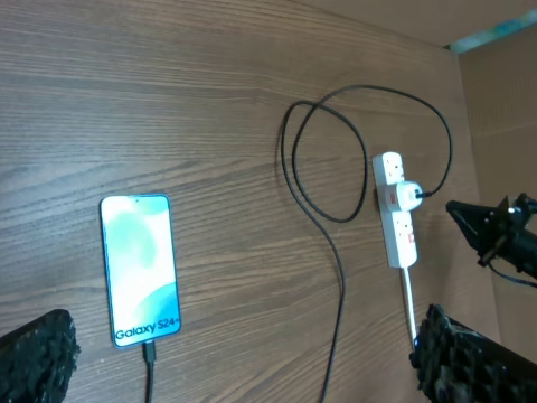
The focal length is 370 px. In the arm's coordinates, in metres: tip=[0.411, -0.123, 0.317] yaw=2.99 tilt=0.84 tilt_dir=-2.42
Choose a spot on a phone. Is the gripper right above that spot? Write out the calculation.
Phone: pixel (143, 294)
Spot straight below the gripper: (60, 274)
Gap right in the picture ≈ 0.082 m
Gap up in the picture ≈ -0.023 m
Picture right, in the arm's axes = (cos(yaw), sin(yaw)) = (cos(2.99), sin(2.99)) = (-0.989, 0.151)
Picture up, in the arm's axes = (-sin(yaw), cos(yaw)) = (-0.151, -0.989)
Move = gap right · picture right + gap up · picture up = 0.082 · (-0.989, 0.151) + (-0.023) · (-0.151, -0.989) = (-0.078, 0.035) m
New position = tip + move = (0.411, -0.123) + (-0.078, 0.035) = (0.333, -0.088) m
Distance to move = √((-0.078)² + 0.035²) = 0.085 m
Lined up (within 0.02 m)? 0.085 ≥ 0.02, so no
